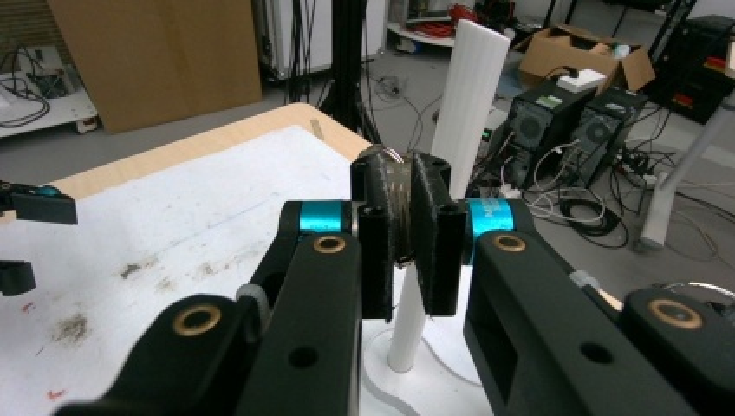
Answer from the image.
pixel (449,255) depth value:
0.08 m
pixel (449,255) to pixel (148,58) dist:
1.91 m
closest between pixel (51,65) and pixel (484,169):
pixel (484,169)
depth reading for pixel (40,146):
1.60 m
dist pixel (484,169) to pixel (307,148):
1.21 m
